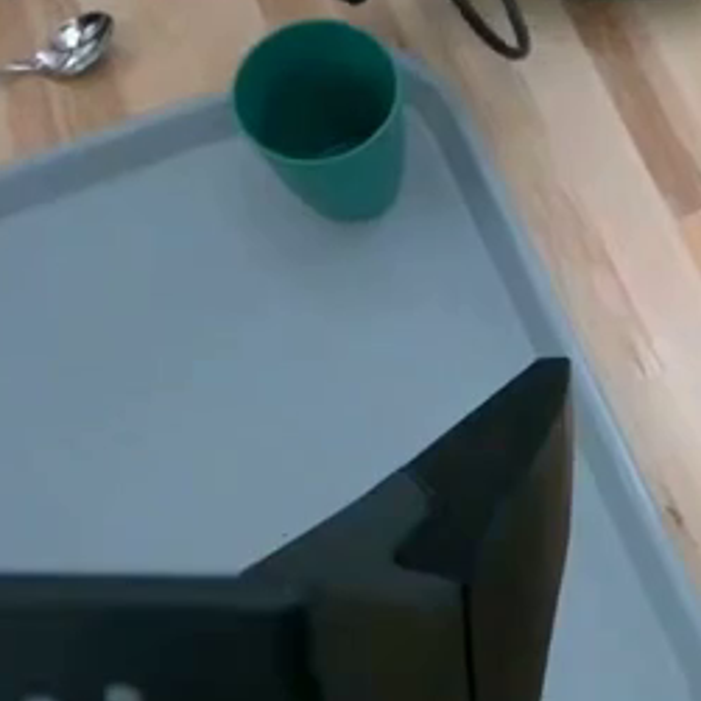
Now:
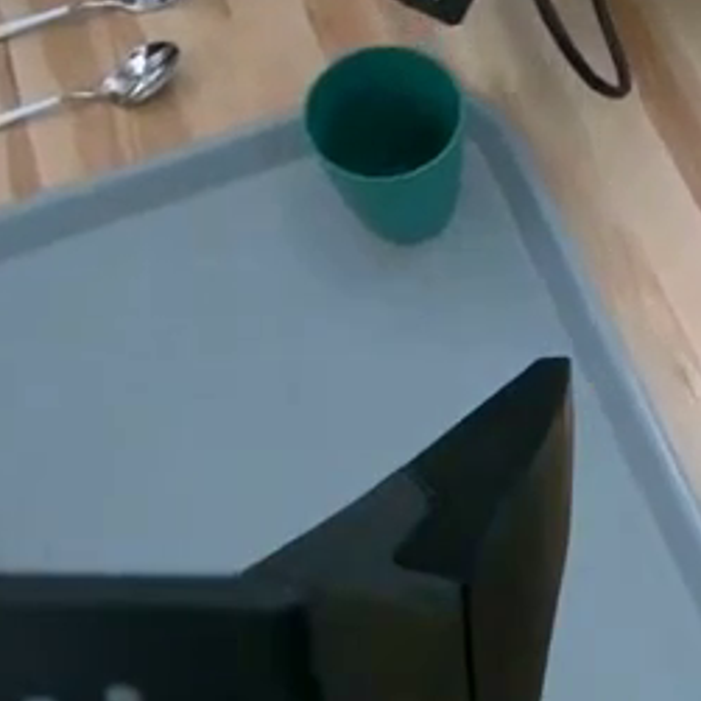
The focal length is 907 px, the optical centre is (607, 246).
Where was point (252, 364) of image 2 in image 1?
[192, 349]
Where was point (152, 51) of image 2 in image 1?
[85, 23]
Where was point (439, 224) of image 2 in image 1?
[385, 202]
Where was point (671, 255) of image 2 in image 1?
[625, 232]
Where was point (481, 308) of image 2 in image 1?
[429, 289]
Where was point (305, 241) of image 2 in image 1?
[247, 221]
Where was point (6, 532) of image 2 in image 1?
out of view
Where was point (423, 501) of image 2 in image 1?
on the gripper
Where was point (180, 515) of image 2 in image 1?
[119, 504]
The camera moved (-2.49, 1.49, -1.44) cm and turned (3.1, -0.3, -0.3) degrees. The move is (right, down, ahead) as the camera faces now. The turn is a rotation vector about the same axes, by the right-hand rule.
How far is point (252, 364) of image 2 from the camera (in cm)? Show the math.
Same point in image 1: (192, 349)
Lens distortion: small
Corrected for the turn = (192, 349) rotated by (-3.1, 0.3, 0.3) degrees = (194, 397)
Disparity in x = 194 - 252 = -58 px
Pixels from centre = 194 - 607 = -413 px
Depth = (focal length × move right - pixels from centre × move ahead) / disparity = (907 × (-2.49) - (-413) × (-1.44)) / (-58) = (-2258.43 - 594.72) / (-58) = -2853.15 / (-58) = 49.2 cm
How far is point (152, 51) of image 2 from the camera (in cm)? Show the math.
Same point in image 1: (85, 23)
Lens distortion: small
Corrected for the turn = (85, 23) rotated by (-3.1, 0.3, 0.3) degrees = (98, 72)
Disparity in x = 98 - 152 = -54 px
Pixels from centre = 98 - 607 = -509 px
Depth = (focal length × move right - pixels from centre × move ahead) / disparity = (907 × (-2.49) - (-509) × (-1.44)) / (-54) = (-2258.43 - 732.96) / (-54) = -2991.39 / (-54) = 55.4 cm
